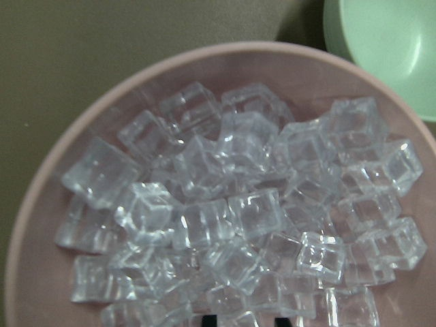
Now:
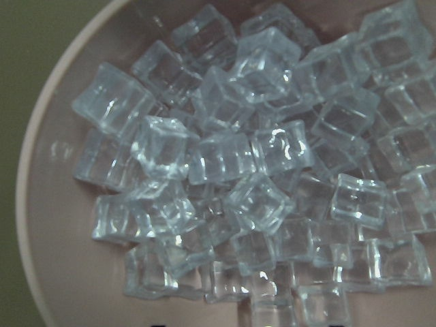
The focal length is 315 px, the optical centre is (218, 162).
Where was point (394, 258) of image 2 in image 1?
[349, 306]
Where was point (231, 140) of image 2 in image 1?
[211, 204]
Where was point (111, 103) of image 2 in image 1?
[99, 174]
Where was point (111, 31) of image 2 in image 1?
[106, 111]
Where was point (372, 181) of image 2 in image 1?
[332, 238]
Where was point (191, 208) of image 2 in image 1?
[171, 267]
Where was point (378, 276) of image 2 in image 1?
[335, 323]
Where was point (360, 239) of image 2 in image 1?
[320, 286]
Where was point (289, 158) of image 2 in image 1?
[263, 220]
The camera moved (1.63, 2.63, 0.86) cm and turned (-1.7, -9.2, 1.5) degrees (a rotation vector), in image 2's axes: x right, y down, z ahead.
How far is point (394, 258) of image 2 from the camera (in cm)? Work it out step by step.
In image 1: (349, 306)
Lens distortion: small
Without the rotation = (349, 306) rotated by (1.7, 9.2, -1.5) degrees = (415, 302)
Parallax in y = 302 − 258 = 44 px
Pixels from centre = 302 − 162 = 140 px
Depth = (focal length × move down − pixels from centre × move ahead) ÷ parallax = (315 × 2.63 − 140 × 0.86) ÷ 44 = (828.45 − 120.4) ÷ 44 = 708.05 ÷ 44 = 16.1 cm
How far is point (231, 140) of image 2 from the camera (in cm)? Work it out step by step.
In image 1: (211, 204)
Lens distortion: small
Without the rotation = (211, 204) rotated by (1.7, 9.2, -1.5) degrees = (263, 194)
Parallax in y = 194 − 140 = 54 px
Pixels from centre = 194 − 162 = 32 px
Depth = (focal length × move down − pixels from centre × move ahead) ÷ parallax = (315 × 2.63 − 32 × 0.86) ÷ 54 = (828.45 − 27.52) ÷ 54 = 800.93 ÷ 54 = 14.8 cm
